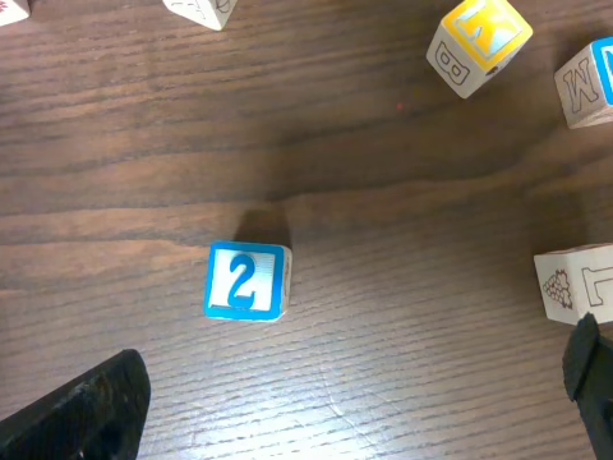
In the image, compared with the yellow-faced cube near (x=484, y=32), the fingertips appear lower.
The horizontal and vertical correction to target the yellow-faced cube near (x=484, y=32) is 58 mm right and 74 mm up.
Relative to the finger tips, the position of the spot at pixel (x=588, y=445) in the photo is lower.
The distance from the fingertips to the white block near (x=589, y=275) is 125 mm.
